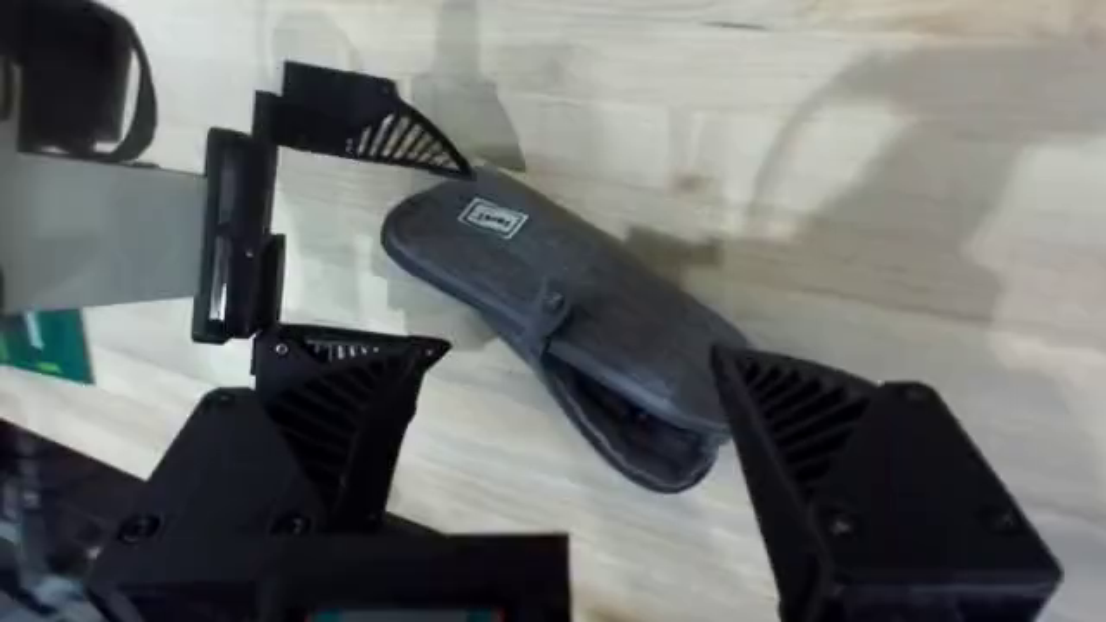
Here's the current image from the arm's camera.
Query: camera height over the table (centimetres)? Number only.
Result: 36.5
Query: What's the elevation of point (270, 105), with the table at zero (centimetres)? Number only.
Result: 13.9
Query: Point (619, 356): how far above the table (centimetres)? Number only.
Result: 8.7
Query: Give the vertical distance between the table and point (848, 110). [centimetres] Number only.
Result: 0.0
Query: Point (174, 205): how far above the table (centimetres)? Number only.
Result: 17.8
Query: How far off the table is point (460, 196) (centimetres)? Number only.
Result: 4.5
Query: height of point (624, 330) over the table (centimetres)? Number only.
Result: 7.3
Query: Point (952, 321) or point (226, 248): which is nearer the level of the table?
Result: point (952, 321)
